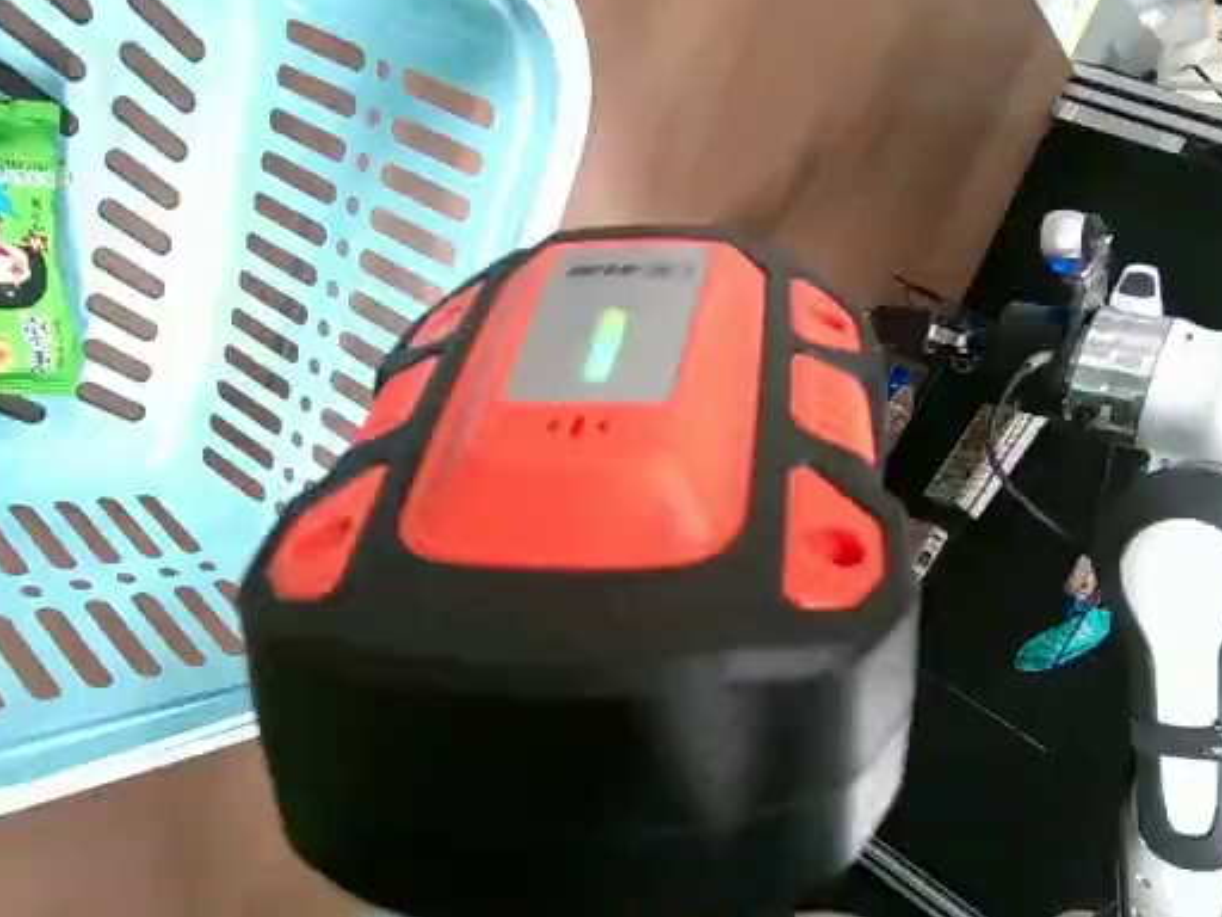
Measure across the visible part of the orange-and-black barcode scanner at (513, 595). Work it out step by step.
Real size ≈ 5.6 cm
Endpoints: (247, 632), (904, 541)
Apparent size = √((904 - 247)² + (632 - 541)²) = 663 px
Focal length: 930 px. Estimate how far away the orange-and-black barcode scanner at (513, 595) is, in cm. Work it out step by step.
Depth = focal length × real size / apparent size = 930 × 5.6 / 663 = 7.9 cm
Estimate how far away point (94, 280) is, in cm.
41.6
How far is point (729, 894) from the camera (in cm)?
7.7
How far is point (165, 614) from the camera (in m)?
0.40
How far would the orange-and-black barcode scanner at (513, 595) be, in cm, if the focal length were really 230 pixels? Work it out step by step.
Depth = focal length × real size / apparent size = 230 × 5.6 / 663 = 1.9 cm
